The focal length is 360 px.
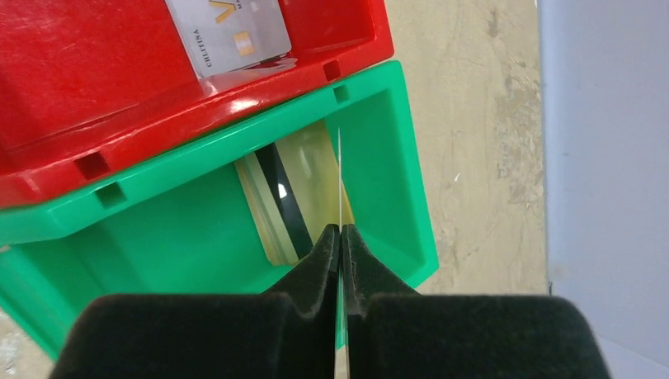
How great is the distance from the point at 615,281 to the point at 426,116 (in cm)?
35.6

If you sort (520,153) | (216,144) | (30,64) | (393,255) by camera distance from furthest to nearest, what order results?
(520,153), (393,255), (30,64), (216,144)

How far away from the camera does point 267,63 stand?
19.4cm

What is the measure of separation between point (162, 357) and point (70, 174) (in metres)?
0.10

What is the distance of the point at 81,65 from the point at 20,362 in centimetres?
14.3

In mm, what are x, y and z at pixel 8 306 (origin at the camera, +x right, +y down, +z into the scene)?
(-122, 44, 136)

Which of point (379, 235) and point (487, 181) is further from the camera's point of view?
point (487, 181)

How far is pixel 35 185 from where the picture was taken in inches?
3.94

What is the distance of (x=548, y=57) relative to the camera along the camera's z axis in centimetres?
37.1

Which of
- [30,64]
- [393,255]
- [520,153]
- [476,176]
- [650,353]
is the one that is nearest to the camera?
[30,64]

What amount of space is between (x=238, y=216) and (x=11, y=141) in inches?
4.20

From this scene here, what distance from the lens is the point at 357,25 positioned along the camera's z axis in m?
0.15

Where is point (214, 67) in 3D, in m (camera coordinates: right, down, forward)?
(-0.062, -0.063, 0.186)

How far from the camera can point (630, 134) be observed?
0.35 m

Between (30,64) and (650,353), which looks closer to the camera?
(30,64)

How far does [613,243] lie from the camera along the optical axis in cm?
41.0

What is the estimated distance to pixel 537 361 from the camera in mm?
30

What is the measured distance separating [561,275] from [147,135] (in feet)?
1.81

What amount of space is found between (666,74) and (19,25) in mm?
451

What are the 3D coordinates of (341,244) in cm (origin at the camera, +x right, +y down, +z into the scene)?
(0.2, 1.8, 11.7)

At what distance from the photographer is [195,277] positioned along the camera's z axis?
0.21 meters

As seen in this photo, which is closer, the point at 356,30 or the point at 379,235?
the point at 356,30

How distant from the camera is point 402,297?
1.32 inches
